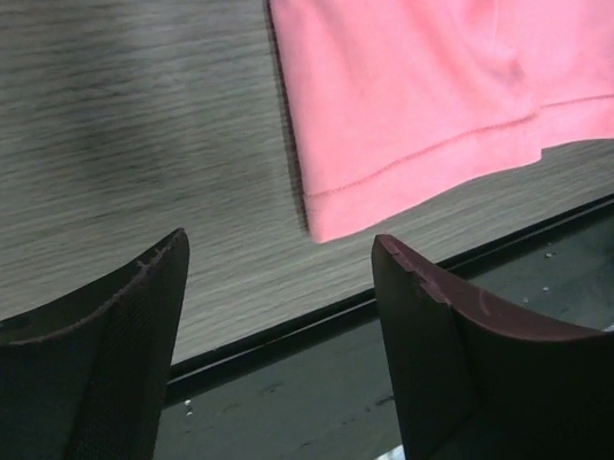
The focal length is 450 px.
Looking at this shot, is the black strip at (222, 365) on the left side of the fingertips? (Y/N)
Y
In which horizontal direction in the image should the gripper be moved to increase its clearance from the salmon-pink cloth at (457, 41)?
Left
To be placed on the salmon-pink cloth at (457, 41), does the black strip at (222, 365) have to go down or up in the frame?
Up
moving the gripper 20 cm forward: do the fingertips end up past the salmon-pink cloth at (457, 41)? (Y/N)
Y
